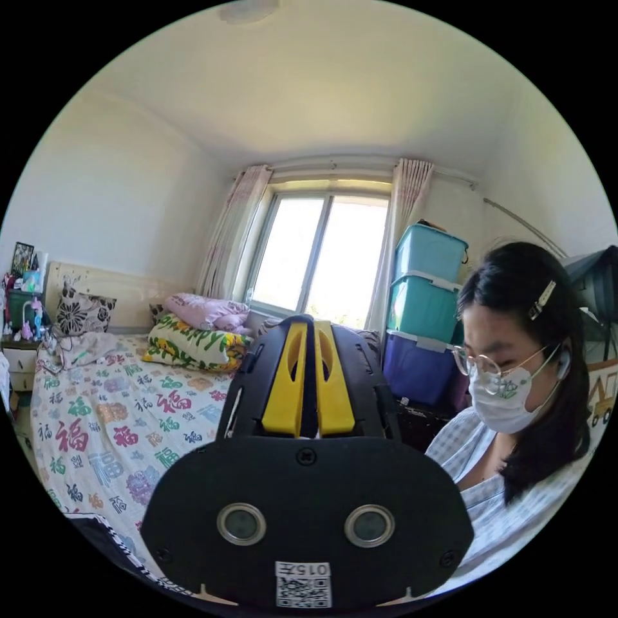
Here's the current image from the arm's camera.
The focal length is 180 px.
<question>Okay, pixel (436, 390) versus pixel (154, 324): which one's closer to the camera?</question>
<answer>pixel (436, 390)</answer>
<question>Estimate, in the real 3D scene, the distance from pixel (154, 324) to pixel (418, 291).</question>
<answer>253 cm</answer>
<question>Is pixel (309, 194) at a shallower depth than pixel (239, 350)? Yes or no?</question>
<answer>no</answer>
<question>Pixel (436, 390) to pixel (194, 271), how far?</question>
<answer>289 cm</answer>
